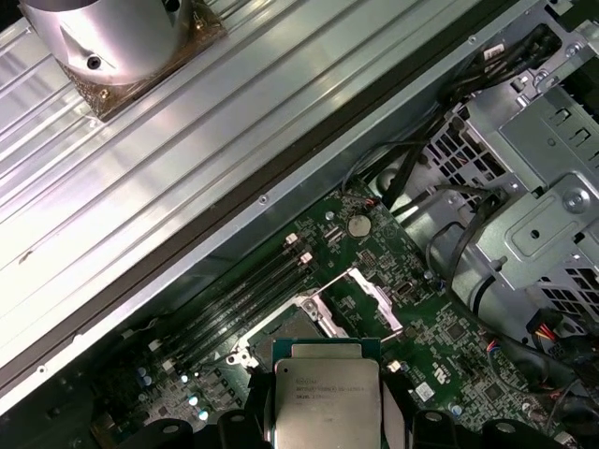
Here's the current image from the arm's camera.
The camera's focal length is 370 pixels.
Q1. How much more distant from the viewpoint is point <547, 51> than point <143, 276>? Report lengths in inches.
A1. 1.5 in

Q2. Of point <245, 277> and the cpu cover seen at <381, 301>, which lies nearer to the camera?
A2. The cpu cover seen at <381, 301>

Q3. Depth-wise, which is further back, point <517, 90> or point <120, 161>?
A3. Point <120, 161>

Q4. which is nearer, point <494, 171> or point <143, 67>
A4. Point <494, 171>

